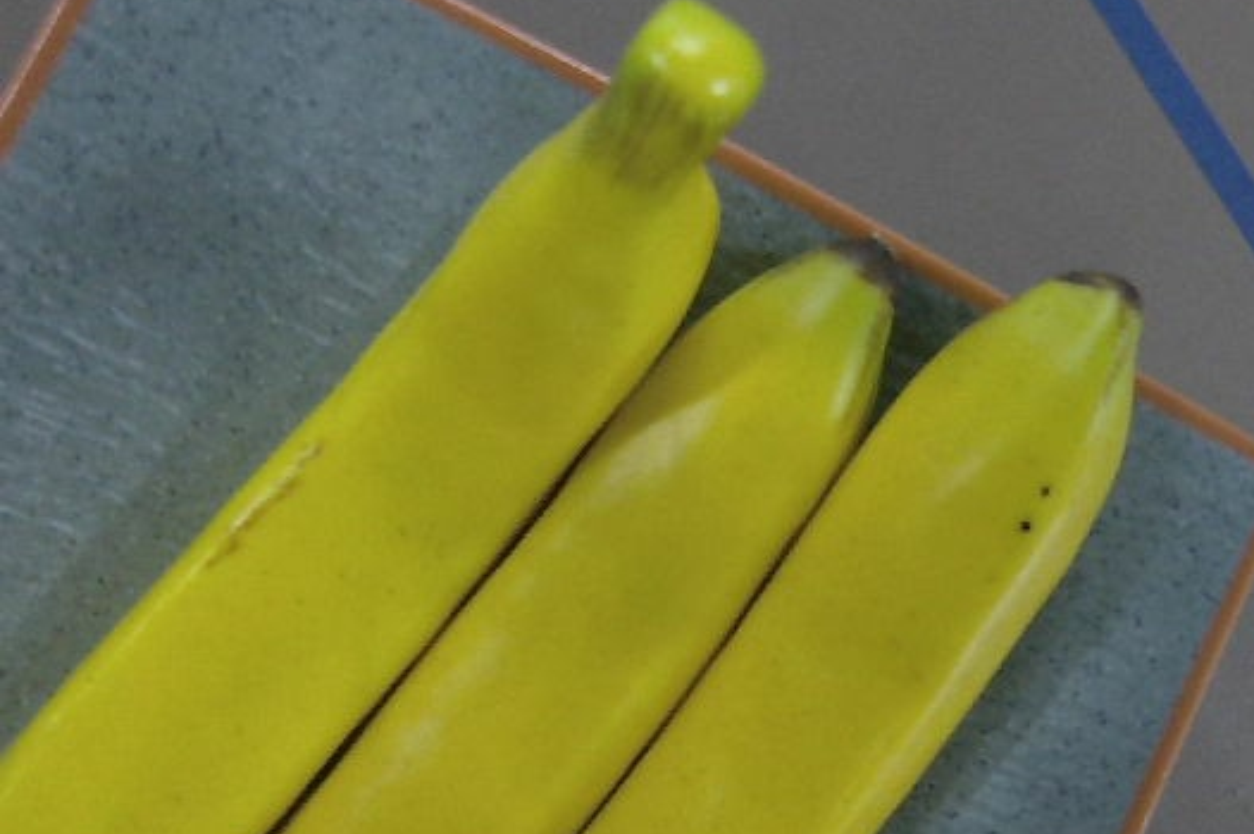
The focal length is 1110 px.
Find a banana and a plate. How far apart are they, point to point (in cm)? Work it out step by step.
Banana: pixel (194, 723), depth ≈ 15.6 cm
Plate: pixel (241, 172), depth ≈ 17.5 cm
Gap in the image plane ≈ 8.4 cm
Depth gap = 17.5 − 15.6 = 1.9 cm
Straight-line distance = √(gap in the image plane² + depth gap²) = √(8.4² + 1.9²) = 8.6 cm
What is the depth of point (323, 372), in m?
0.18
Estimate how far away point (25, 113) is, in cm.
16.7
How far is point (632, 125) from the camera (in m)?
0.15
